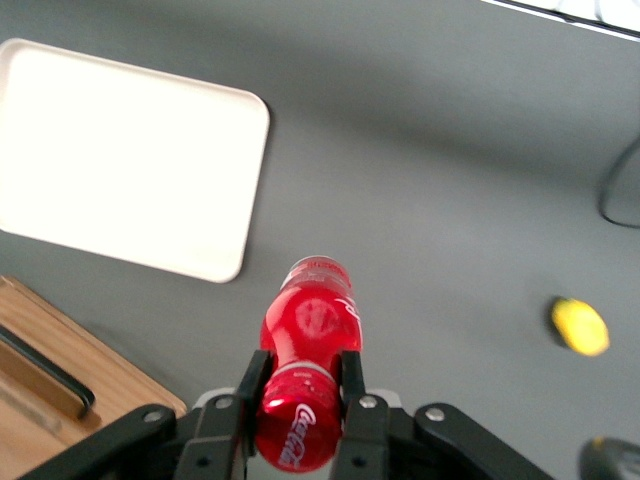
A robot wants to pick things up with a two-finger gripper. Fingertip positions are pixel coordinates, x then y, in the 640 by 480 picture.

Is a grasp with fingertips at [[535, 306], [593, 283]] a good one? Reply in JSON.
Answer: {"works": false, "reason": "misses"}

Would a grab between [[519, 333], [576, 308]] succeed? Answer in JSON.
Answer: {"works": false, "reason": "finger_hits_object"}

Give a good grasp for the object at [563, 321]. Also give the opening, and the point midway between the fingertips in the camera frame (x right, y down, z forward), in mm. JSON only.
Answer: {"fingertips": [[545, 334], [603, 312]], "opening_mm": 85, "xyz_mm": [352, 117, 537]}

